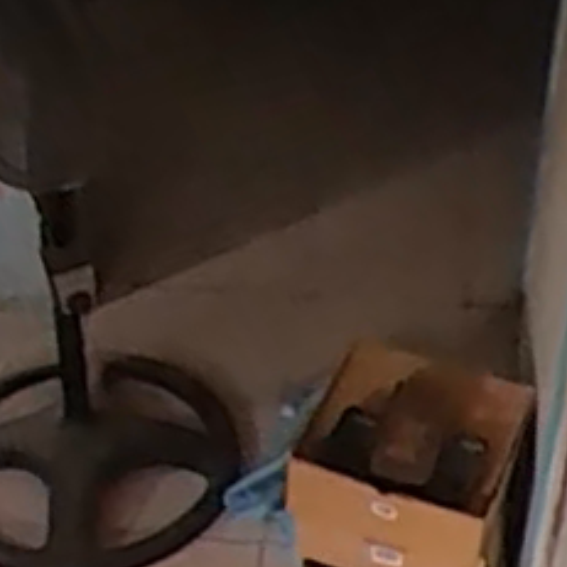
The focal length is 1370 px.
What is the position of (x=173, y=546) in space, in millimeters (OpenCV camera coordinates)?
(-158, 377, 1947)

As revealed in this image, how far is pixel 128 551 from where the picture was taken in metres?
1.939

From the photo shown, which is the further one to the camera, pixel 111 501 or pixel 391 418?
pixel 111 501

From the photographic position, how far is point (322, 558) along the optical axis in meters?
1.745

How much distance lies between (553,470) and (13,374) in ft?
3.129

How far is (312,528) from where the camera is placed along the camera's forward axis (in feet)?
5.568

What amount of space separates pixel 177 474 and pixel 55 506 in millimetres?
189

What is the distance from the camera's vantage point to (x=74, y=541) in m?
1.938

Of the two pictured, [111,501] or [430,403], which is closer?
[430,403]

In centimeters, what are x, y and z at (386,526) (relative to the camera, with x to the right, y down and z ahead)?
(12.7, 29.9, 167.6)

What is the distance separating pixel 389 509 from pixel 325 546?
11.6 cm

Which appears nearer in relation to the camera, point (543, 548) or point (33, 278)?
point (543, 548)

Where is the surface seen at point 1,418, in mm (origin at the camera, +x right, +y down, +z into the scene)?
(-432, 207, 2081)

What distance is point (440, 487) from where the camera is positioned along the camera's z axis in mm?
1711

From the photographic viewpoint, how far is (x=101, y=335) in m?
2.311

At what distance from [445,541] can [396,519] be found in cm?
6.7

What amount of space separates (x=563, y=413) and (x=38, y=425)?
84.2 centimetres

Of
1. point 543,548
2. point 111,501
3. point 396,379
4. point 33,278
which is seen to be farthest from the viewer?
point 33,278

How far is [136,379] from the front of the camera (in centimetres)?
221.6

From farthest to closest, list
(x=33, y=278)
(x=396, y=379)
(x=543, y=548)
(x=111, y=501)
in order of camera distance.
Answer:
1. (x=33, y=278)
2. (x=111, y=501)
3. (x=396, y=379)
4. (x=543, y=548)

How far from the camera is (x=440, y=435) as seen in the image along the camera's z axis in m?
1.745

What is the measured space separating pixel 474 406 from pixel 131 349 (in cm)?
76.7

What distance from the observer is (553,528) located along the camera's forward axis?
1.565m
